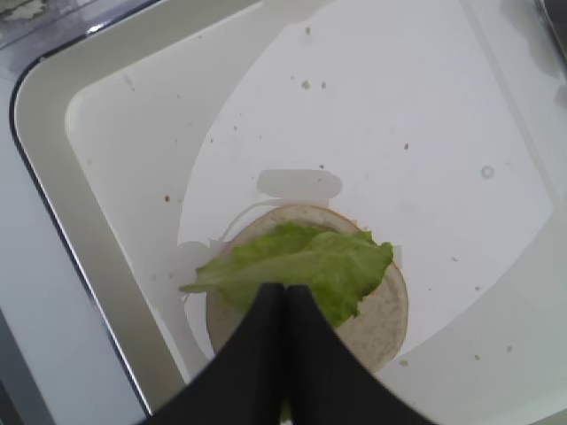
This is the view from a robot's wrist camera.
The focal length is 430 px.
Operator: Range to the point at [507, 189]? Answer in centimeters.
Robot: 20.0
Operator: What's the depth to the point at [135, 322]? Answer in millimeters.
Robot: 200
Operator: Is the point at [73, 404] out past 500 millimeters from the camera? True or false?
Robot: false
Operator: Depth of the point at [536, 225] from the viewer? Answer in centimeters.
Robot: 20.0
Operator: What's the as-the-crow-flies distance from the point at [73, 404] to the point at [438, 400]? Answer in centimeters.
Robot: 17.6
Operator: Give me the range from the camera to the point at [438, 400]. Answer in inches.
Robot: 8.1
